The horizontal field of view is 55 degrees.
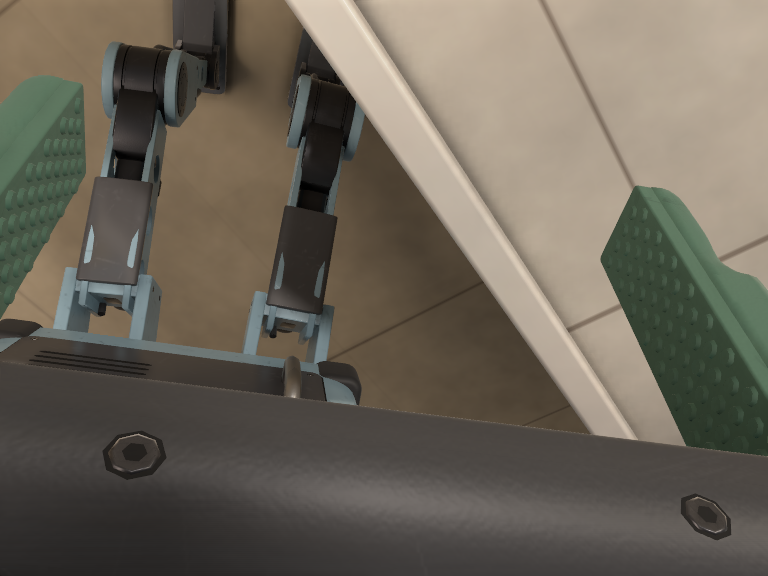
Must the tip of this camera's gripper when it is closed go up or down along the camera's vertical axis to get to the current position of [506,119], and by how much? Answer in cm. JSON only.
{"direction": "up", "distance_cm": 8.4}

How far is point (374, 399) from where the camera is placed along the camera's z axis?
1902mm

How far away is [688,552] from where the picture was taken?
0.06m

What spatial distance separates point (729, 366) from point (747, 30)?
1.289ft

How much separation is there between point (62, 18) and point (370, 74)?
1084 millimetres

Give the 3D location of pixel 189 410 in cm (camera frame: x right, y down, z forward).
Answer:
(-1.7, 1.1, 6.3)

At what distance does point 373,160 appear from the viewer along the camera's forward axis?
1478mm

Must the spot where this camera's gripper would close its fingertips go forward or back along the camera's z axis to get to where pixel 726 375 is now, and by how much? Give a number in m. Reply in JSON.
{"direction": "back", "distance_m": 0.036}

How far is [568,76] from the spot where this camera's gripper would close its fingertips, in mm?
334

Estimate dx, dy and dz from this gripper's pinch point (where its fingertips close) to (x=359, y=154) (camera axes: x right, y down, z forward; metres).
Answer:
(-0.046, -0.246, 1.318)

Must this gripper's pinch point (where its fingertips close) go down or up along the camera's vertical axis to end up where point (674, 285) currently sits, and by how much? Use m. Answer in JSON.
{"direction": "down", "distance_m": 0.022}

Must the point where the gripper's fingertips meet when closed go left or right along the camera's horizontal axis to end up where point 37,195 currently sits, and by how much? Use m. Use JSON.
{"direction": "left", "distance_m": 0.052}

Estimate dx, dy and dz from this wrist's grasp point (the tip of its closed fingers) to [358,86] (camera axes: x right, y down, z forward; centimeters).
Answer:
(-1.1, -9.6, 27.8)

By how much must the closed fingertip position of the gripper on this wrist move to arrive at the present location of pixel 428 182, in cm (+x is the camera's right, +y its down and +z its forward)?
(3.2, -4.5, 31.9)

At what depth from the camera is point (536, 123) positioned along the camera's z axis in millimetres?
464

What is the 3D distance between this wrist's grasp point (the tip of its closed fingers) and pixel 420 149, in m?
0.31

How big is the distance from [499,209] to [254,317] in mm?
409

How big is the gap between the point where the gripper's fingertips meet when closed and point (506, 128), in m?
0.33

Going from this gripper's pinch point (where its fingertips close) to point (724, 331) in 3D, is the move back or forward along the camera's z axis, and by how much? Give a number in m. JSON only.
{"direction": "back", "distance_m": 0.034}

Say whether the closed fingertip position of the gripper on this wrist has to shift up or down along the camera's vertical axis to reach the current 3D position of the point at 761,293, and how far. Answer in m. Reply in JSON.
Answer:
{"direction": "down", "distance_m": 0.024}
